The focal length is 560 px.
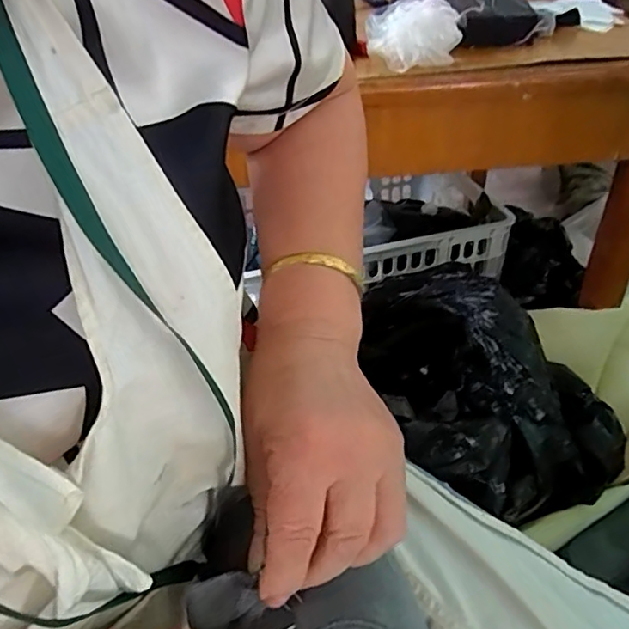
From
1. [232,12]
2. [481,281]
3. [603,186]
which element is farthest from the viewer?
[603,186]

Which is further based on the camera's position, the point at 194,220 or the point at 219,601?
the point at 219,601

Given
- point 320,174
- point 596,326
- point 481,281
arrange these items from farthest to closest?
1. point 596,326
2. point 481,281
3. point 320,174

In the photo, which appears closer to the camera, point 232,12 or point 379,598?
point 232,12

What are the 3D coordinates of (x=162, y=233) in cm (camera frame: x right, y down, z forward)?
(-5.1, -2.7, 19.0)

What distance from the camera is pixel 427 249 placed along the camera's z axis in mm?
937

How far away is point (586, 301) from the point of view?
2.703ft

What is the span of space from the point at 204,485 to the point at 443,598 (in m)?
0.141

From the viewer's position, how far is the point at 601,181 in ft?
4.270

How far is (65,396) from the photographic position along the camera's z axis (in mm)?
196

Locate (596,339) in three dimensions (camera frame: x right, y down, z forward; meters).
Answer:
(0.475, 0.043, 0.942)

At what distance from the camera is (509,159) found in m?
0.626

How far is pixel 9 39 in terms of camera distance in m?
0.140

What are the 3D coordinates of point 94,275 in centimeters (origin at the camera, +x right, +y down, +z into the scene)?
(-6.8, -1.2, 17.4)

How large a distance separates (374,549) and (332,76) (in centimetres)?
26.7

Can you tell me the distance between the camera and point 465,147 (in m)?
0.630

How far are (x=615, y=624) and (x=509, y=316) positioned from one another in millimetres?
422

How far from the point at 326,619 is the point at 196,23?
10.24 inches

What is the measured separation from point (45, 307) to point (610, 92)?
62.9 centimetres

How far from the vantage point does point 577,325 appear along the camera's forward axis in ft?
3.163

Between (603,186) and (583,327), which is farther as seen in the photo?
(603,186)

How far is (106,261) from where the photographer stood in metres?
0.174

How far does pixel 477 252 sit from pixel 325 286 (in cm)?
71.0
